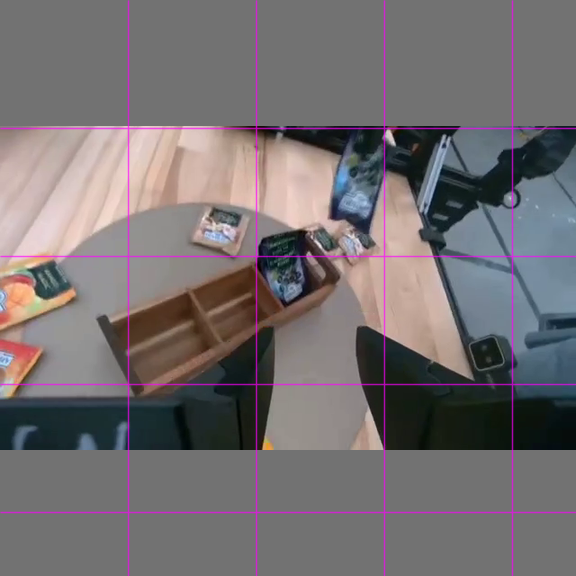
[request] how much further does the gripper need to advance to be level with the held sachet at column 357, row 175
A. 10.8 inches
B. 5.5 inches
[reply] B.
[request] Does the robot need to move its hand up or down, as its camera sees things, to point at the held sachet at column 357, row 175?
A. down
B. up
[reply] B.
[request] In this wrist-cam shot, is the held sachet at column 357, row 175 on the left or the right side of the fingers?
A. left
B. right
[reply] B.
